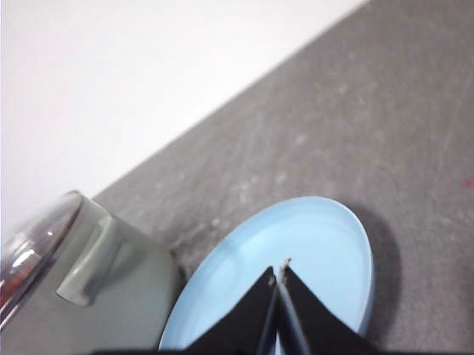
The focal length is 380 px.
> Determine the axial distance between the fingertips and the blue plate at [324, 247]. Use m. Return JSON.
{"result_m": 0.159}
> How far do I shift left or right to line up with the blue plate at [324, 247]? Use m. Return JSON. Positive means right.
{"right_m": 0.037}
